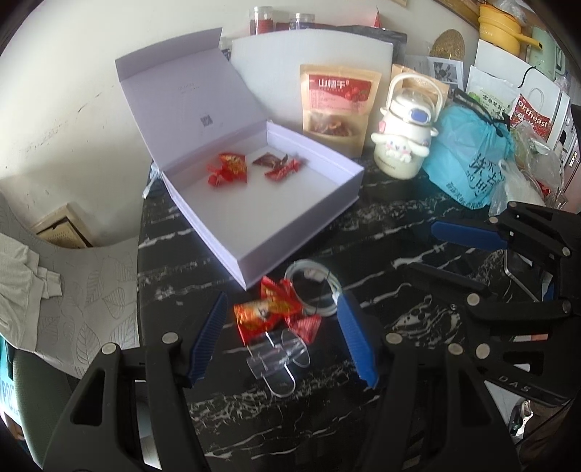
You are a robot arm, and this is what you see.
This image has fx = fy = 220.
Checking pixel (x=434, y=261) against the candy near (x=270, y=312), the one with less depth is the candy near (x=270, y=312).
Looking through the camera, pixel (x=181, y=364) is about 6.2 cm away.
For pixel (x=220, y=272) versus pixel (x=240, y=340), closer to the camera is pixel (x=240, y=340).
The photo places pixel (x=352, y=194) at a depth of 31.6 cm.
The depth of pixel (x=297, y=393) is 17.8 cm.
